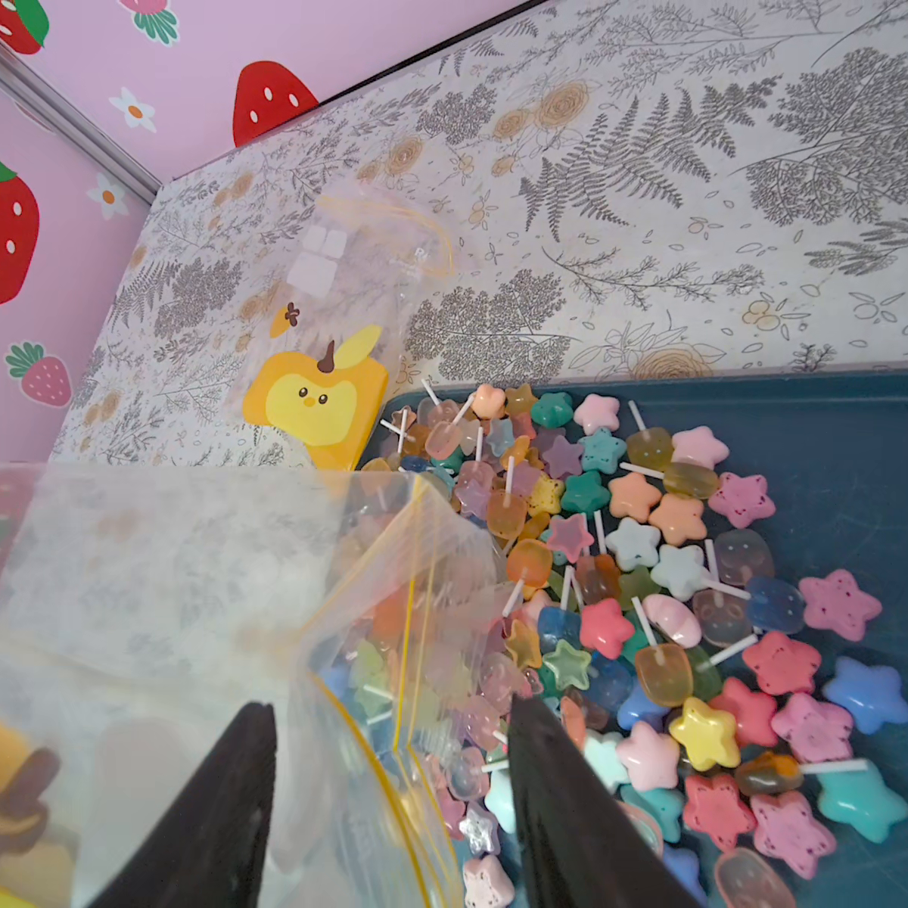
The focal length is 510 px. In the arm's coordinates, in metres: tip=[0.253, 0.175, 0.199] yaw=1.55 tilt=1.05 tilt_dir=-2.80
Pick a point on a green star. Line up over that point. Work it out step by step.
Green star: pixel (571, 660)
Going straight down, the gripper lands at: (597, 735)
Error right in the picture ≈ -0.005 m
Error up in the picture ≈ 0.029 m
Picture right, in the arm's axes = (cos(yaw), sin(yaw)) = (cos(1.55), sin(1.55)) = (0.021, 1.000)
Picture up, in the arm's axes = (-sin(yaw), cos(yaw)) = (-1.000, 0.021)
Move = error right * picture right + error up * picture up = -0.005 * (0.021, 1.000) + 0.029 * (-1.000, 0.021) = (-0.029, -0.004) m
New position = tip + move = (0.253, 0.175) + (-0.029, -0.004) = (0.224, 0.171) m
Length of the move = sqrt((-0.029)^2 + (-0.004)^2) = 0.029 m
Already lined up (within 0.02 m)? 0.029 >= 0.02, so no
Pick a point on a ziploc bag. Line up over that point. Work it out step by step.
Ziploc bag: pixel (379, 253)
Going straight down, the gripper lands at: (597, 735)
Error right in the picture ≈ -0.120 m
Error up in the picture ≈ 0.341 m
Picture right, in the arm's axes = (cos(yaw), sin(yaw)) = (cos(1.55), sin(1.55)) = (0.021, 1.000)
Picture up, in the arm's axes = (-sin(yaw), cos(yaw)) = (-1.000, 0.021)
Move = error right * picture right + error up * picture up = -0.120 * (0.021, 1.000) + 0.341 * (-1.000, 0.021) = (-0.344, -0.113) m
New position = tip + move = (0.253, 0.175) + (-0.344, -0.113) = (-0.091, 0.062) m
Length of the move = sqrt((-0.344)^2 + (-0.113)^2) = 0.362 m
Already lined up (within 0.02 m)? 0.362 >= 0.02, so no
